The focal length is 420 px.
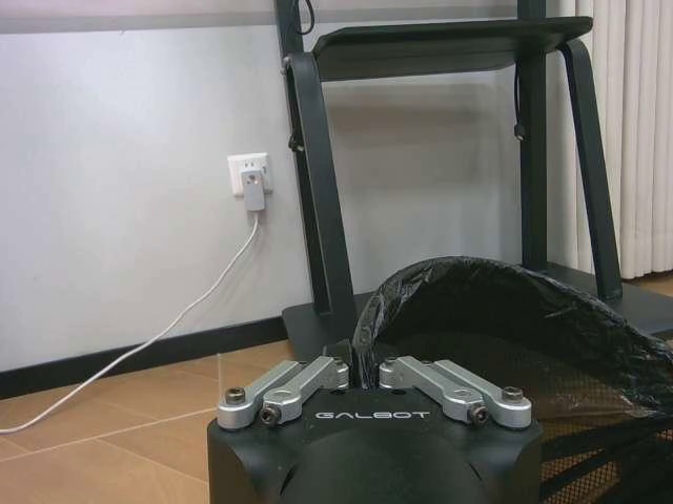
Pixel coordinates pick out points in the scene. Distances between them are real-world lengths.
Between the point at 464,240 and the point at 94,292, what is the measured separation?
867 mm

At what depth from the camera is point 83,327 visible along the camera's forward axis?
2.829 ft

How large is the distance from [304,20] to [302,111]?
0.34 metres

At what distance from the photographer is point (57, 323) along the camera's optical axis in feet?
2.78

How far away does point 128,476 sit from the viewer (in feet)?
1.91

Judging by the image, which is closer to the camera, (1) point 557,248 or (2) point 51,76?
(2) point 51,76

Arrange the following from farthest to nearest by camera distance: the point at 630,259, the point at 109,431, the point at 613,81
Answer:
the point at 630,259 → the point at 613,81 → the point at 109,431

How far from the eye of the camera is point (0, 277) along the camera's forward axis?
80.4 cm

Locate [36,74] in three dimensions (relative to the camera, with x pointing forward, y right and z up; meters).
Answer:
(0.755, -0.555, 0.341)

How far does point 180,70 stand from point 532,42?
66.6 centimetres

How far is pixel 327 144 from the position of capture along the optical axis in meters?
0.66

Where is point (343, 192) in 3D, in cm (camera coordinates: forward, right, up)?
(95.6, 1.3, 15.2)

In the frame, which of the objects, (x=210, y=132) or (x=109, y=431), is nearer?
(x=109, y=431)

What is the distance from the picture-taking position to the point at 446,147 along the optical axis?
1.00 meters

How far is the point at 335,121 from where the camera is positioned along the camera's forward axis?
919 millimetres

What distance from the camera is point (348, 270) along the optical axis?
2.197 ft

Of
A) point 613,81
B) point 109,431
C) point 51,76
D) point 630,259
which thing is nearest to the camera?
point 109,431

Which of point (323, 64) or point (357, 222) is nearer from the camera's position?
point (323, 64)

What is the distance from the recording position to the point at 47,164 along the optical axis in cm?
78.8

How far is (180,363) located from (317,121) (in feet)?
1.99

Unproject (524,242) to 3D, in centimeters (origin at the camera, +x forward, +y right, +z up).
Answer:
(99.0, 44.8, 4.0)

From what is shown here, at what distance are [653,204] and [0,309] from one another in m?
1.48

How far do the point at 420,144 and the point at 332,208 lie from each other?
0.42 m
